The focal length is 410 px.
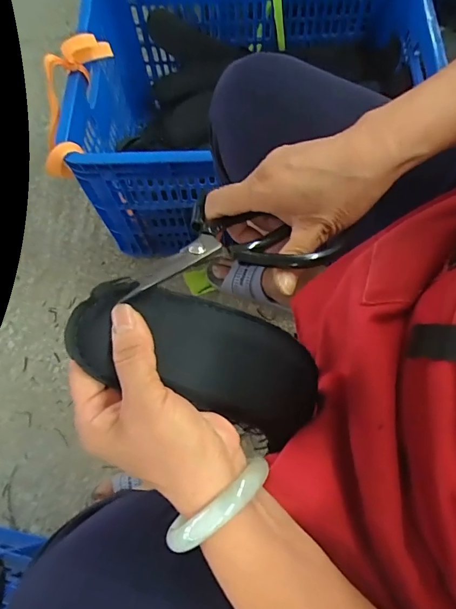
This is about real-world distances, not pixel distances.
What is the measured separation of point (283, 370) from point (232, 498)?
100mm

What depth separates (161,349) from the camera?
0.245 m

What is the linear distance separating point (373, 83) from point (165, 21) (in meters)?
0.411

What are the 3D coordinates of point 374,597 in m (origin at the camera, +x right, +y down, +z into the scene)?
(0.090, 0.179, 0.254)

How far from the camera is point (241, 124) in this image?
447 mm

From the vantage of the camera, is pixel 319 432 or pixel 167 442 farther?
pixel 319 432

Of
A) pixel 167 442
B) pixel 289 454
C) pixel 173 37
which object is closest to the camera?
pixel 167 442

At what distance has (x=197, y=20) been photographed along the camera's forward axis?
782 millimetres

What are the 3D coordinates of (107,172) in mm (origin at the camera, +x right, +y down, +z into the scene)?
(-180, -197, 621)

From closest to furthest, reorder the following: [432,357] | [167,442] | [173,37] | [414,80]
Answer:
[167,442]
[432,357]
[414,80]
[173,37]

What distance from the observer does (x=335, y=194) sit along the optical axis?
278 millimetres

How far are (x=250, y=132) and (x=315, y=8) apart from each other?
1.629ft

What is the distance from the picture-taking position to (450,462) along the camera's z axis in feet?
0.806

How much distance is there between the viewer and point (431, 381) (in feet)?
0.877

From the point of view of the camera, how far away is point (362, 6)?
761 mm

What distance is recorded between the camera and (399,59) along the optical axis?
756 mm

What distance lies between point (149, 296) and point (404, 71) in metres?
0.750

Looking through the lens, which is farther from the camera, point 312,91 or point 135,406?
point 312,91

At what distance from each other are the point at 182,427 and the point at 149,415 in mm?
19

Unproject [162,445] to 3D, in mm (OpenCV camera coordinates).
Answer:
(-34, 73, 215)

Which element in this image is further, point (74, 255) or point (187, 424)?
point (74, 255)

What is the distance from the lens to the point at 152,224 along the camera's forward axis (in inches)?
30.16

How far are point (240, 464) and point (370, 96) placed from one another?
0.365 m
